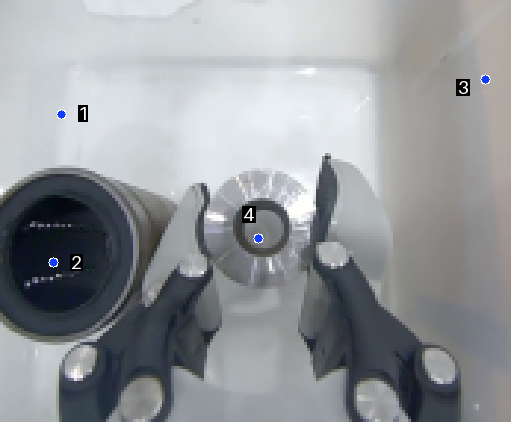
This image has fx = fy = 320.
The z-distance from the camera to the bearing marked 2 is 111 mm.
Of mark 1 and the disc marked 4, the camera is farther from mark 1.
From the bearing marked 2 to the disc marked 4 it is 70 mm.
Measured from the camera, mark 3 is 85 mm away.
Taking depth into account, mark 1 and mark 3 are 196 mm apart.
